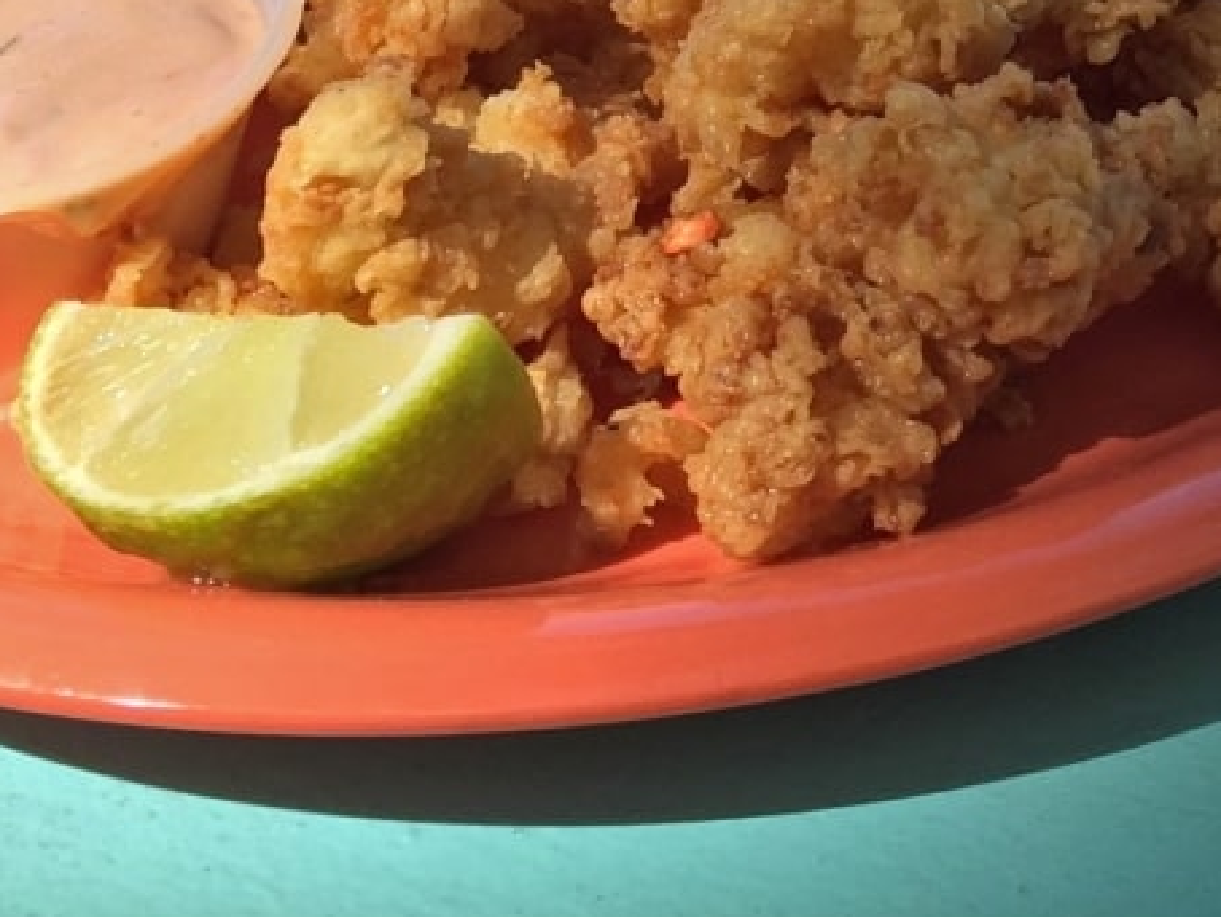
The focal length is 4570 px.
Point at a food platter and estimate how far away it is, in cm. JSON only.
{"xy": [517, 598], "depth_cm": 40.9}
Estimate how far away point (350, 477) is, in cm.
41.3
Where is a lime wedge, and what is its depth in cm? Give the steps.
Location: (272, 434)
Endpoints: (20, 428), (536, 439)
Apparent span = √((536 - 20)² + (439 - 428)²) = 516 px
True span ≈ 4.8 cm
Depth = focal length · true span / apparent span = 4570 · 4.8 / 516 = 42.5 cm
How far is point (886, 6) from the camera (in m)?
0.45
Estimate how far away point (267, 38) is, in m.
0.48
